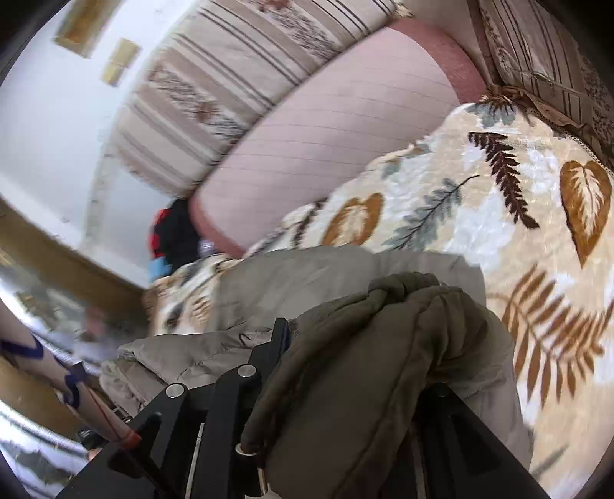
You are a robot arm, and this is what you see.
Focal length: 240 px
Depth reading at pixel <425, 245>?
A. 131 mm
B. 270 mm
B
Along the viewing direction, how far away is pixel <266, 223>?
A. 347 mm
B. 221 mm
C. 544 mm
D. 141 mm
C
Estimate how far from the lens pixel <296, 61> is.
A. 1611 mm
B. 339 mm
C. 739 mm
B
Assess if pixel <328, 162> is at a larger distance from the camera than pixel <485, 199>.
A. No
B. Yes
B
